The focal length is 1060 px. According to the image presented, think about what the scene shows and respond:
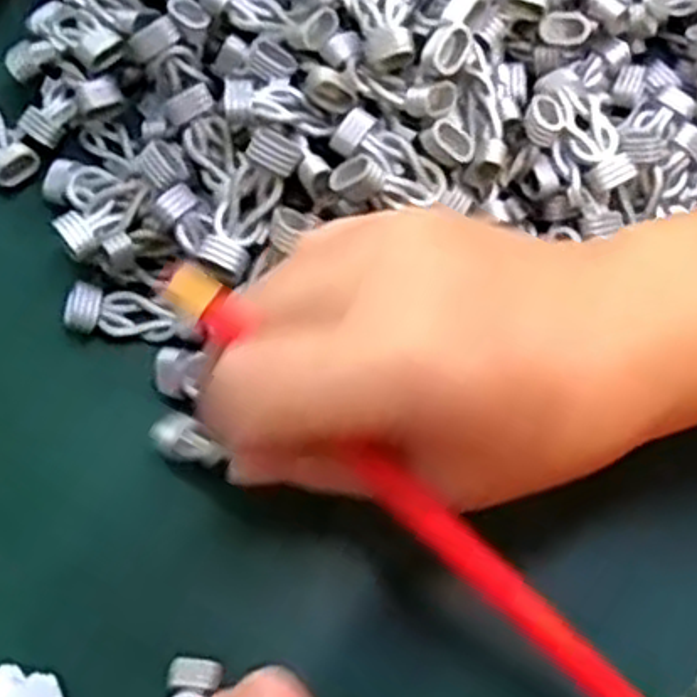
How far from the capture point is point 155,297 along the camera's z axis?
1.124 feet

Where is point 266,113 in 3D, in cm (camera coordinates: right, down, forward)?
(-2.5, -7.1, 31.7)

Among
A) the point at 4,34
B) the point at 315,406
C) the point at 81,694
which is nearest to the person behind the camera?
the point at 315,406

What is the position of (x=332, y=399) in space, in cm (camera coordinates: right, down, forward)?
(-0.3, 1.1, 23.5)

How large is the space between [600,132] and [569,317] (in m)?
0.099

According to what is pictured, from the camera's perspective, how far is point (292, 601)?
0.321m

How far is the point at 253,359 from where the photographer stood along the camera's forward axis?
0.783 feet

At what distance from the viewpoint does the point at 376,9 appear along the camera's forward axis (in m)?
0.319

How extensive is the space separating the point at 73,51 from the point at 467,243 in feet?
0.546

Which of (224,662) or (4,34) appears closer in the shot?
(224,662)

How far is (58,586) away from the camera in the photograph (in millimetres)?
317

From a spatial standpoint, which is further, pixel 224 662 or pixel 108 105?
pixel 108 105

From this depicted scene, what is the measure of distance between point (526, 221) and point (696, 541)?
11.3 cm

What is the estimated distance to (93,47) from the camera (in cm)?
34.5

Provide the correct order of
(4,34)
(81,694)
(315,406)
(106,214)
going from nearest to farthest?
(315,406), (81,694), (106,214), (4,34)

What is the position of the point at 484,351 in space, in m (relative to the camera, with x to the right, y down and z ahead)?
(0.031, 0.000, 0.239)

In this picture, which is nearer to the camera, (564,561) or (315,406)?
(315,406)

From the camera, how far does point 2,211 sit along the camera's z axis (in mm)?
351

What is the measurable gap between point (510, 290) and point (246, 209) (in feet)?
0.339

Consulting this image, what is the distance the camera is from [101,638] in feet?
1.024

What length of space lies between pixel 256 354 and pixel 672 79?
198 millimetres

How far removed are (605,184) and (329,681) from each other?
16.9 centimetres

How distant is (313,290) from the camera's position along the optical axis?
0.245m
